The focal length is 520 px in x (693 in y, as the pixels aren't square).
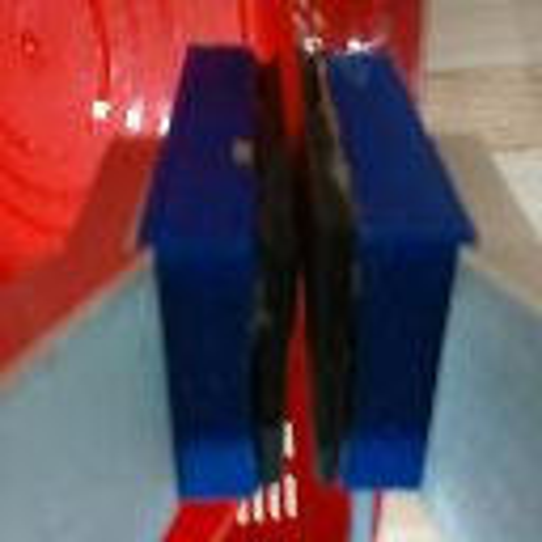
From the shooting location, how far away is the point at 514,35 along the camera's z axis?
238mm
